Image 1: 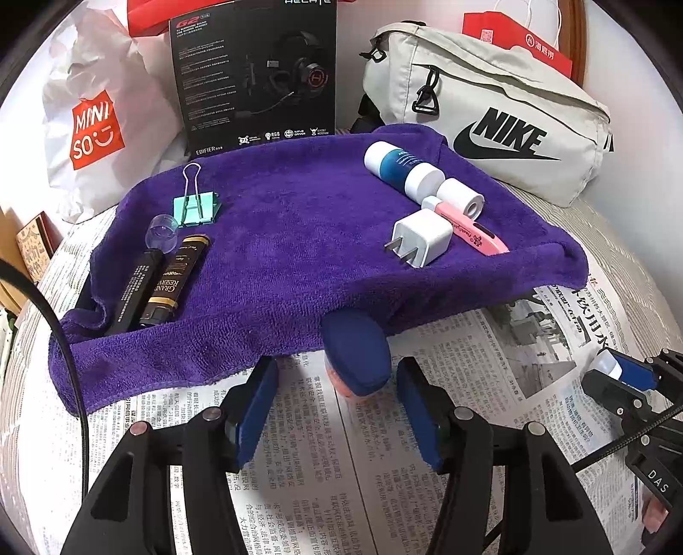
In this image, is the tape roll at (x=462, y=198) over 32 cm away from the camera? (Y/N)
N
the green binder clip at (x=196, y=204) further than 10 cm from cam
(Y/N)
Y
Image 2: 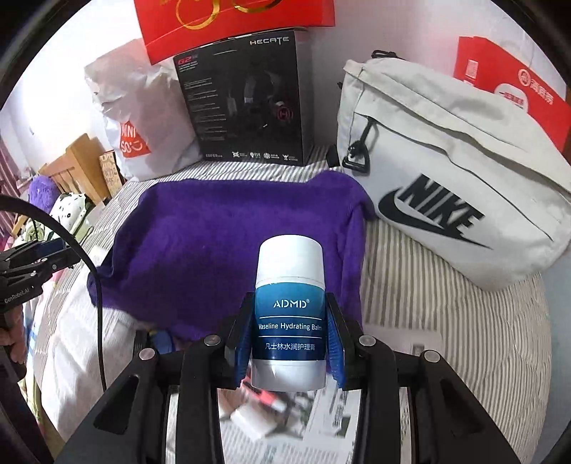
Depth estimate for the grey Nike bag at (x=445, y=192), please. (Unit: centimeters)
17.4 cm
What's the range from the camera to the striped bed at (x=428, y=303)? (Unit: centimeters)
19.9 cm
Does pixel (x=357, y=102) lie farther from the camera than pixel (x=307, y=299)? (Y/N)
Y
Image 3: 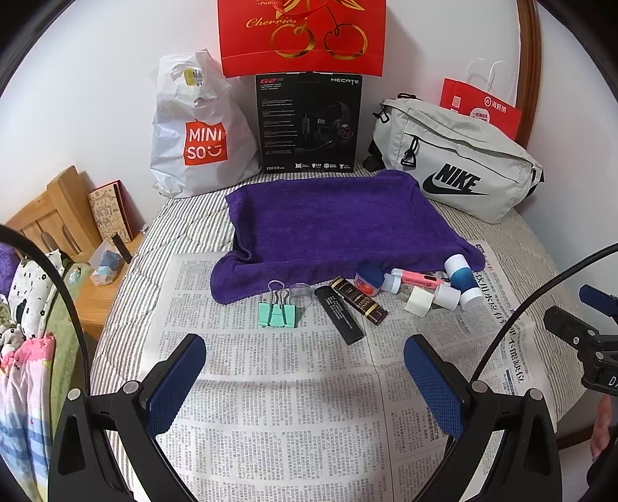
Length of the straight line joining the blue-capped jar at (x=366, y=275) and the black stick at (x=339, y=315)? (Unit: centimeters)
5.6 cm
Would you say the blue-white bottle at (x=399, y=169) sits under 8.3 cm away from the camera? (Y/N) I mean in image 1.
N
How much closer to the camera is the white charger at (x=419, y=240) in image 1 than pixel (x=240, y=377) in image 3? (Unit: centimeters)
7.7 cm
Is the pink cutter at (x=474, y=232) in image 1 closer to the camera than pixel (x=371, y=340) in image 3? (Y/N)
Y
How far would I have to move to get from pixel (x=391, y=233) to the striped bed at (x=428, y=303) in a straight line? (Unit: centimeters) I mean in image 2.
10.3 cm
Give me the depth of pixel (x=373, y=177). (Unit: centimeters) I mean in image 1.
23.7 cm
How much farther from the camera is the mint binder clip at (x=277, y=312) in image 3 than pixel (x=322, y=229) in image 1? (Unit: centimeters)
7.7 cm
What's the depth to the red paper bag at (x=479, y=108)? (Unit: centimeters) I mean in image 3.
34.7 cm
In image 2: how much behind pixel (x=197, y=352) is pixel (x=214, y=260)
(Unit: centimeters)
18.9 cm
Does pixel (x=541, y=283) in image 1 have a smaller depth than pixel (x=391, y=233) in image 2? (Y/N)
Y
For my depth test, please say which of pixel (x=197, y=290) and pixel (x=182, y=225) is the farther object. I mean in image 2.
Pixel (x=182, y=225)
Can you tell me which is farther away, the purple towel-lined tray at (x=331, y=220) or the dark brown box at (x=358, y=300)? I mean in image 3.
The purple towel-lined tray
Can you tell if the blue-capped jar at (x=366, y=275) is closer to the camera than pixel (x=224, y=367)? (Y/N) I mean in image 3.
N
